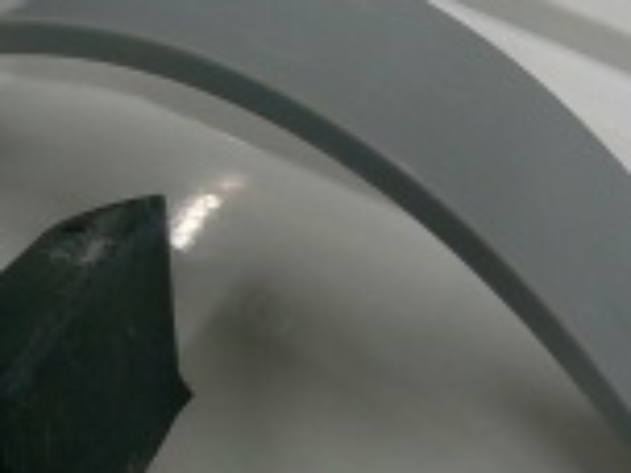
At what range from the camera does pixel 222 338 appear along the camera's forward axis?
112 millimetres

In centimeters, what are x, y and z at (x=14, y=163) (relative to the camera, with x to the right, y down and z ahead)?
(-4.1, -1.0, 12.8)

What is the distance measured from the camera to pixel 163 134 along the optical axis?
0.132 metres

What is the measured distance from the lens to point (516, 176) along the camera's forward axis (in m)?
0.085

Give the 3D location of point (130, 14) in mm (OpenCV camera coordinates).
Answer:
(-17, -21, 86)

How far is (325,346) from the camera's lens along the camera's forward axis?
11.4cm

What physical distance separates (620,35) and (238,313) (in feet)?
0.259

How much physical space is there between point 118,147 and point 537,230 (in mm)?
69

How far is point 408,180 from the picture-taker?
7.8cm

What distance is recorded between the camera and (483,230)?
79mm

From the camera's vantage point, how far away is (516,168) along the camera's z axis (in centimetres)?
8.6

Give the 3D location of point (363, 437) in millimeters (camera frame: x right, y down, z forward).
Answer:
(6, 24, 108)

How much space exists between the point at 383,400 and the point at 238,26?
5.0 cm

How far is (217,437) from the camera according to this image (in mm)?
106

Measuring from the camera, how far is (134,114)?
134 millimetres
